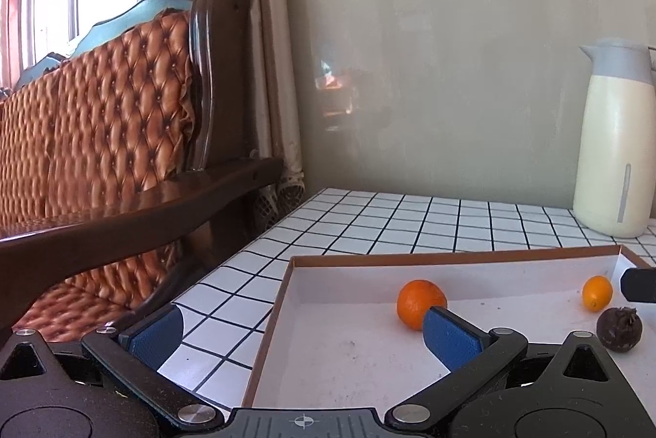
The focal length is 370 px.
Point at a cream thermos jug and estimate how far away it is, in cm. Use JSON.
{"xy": [607, 201], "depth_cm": 37.4}
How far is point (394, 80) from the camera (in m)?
0.597
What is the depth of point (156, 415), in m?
0.061
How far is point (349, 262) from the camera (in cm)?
30.2
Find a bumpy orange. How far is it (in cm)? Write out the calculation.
Location: (417, 296)
Edges: (400, 319), (437, 285)
Size in pixels = sqrt((437 - 400)^2 + (319 - 285)^2) = 50 px
True size: about 3.8 cm
Depth = focal length * true size / size in pixels = 370 * 3.8 / 50 = 28.1 cm
